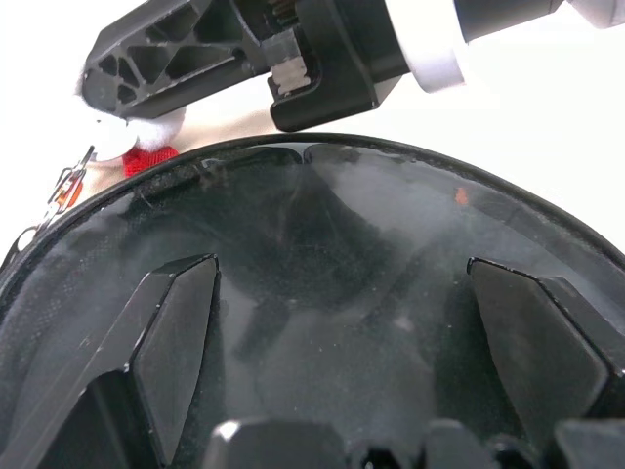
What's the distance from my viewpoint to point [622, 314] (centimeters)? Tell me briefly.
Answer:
From the viewpoint of this photo, point [622, 314] is 10.3 cm away.
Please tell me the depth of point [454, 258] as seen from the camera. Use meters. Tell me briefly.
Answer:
Along the camera's viewing axis, point [454, 258] is 0.111 m out.
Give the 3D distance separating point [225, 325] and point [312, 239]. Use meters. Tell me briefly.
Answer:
Between point [225, 325] and point [312, 239], the distance is 0.035 m.
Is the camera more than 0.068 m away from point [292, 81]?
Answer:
Yes
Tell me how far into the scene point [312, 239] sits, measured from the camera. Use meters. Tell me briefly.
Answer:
Point [312, 239] is at a depth of 0.115 m.
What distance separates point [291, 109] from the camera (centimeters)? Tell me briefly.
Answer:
The distance between the lens and point [291, 109] is 11.3 cm.
